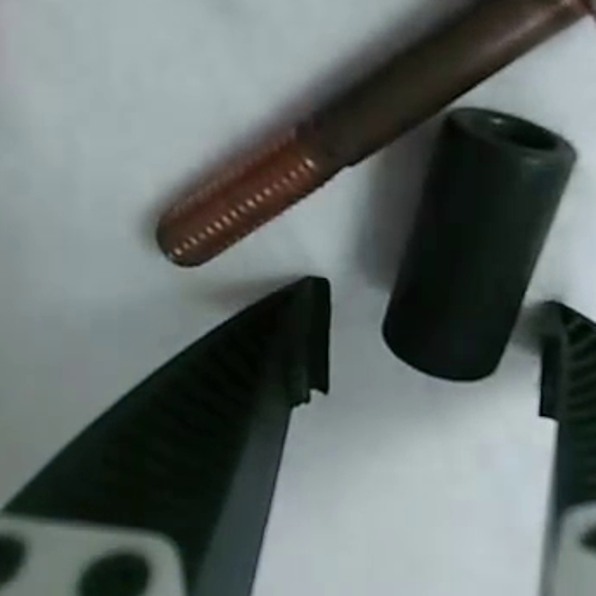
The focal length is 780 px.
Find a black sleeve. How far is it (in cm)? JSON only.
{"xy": [477, 239], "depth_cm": 11.7}
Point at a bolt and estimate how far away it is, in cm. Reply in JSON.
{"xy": [410, 90], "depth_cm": 11.3}
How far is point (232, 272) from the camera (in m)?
0.139
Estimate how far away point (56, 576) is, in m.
0.072
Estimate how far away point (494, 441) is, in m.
0.153
